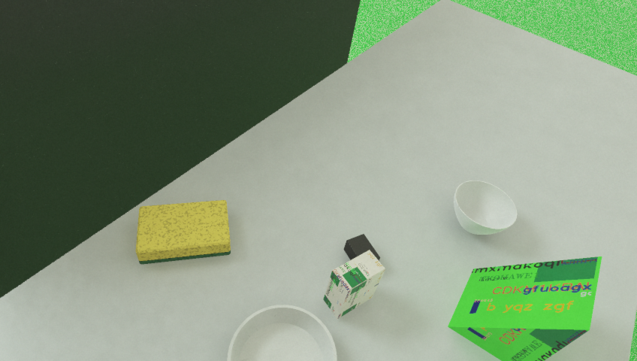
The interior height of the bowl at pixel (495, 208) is 1.6 inches.
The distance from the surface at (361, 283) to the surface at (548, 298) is 7.3 inches.
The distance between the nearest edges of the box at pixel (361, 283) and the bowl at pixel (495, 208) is 6.2 inches.
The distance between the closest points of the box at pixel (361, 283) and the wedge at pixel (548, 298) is 3.5 inches.
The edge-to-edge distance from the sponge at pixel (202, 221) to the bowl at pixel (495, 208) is 11.5 inches.
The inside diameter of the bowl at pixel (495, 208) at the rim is 3.2 inches.
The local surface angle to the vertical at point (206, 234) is 90°.
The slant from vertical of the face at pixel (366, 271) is 90°.
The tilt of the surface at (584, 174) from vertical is 90°.
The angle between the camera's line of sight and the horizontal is 46°.
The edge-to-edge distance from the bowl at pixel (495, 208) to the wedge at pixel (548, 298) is 1.8 inches.
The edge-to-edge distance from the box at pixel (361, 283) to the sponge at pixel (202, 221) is 4.8 inches.
